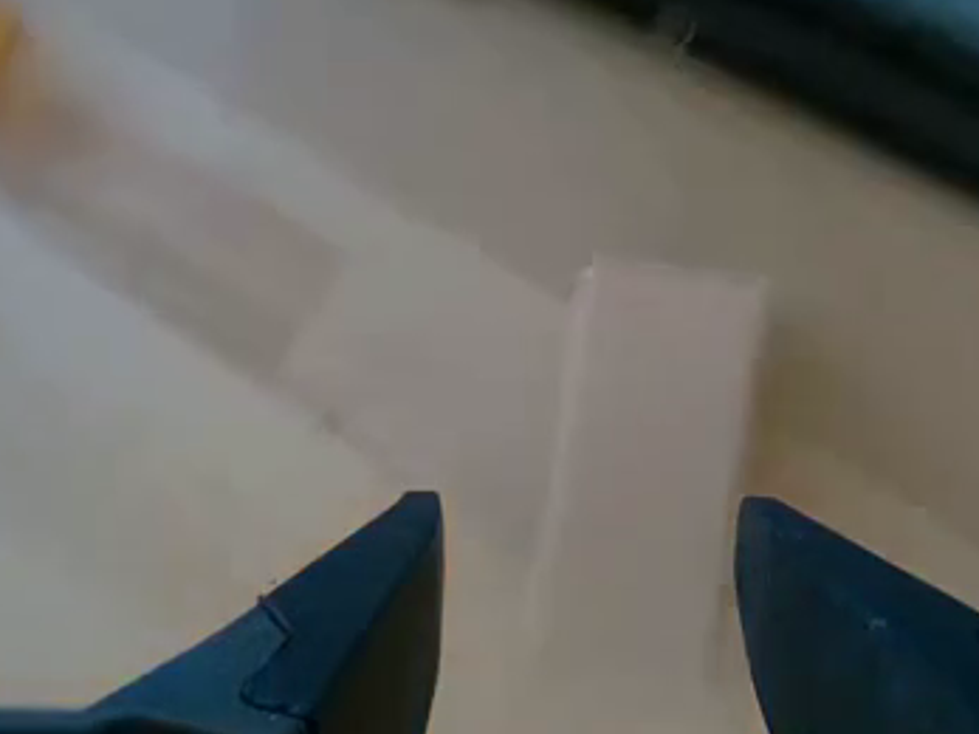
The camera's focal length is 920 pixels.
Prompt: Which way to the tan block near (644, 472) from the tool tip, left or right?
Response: right

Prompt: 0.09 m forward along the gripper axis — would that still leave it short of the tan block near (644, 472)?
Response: no

